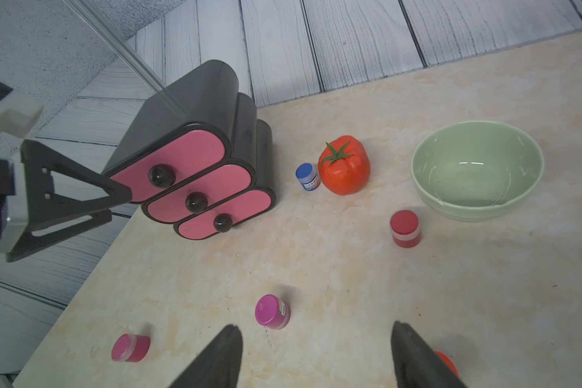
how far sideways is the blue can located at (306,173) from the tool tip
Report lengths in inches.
0.8 in left.

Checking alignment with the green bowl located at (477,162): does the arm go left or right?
Right.

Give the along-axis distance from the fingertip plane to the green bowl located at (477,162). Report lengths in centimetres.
Around 19.9 cm.

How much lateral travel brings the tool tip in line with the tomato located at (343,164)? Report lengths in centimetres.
3.2 cm right.

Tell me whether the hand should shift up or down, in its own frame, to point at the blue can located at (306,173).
Down.

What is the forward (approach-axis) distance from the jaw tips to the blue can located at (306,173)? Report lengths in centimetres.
Around 28.3 cm.

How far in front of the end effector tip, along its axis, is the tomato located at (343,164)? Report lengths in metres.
Around 0.229 m.

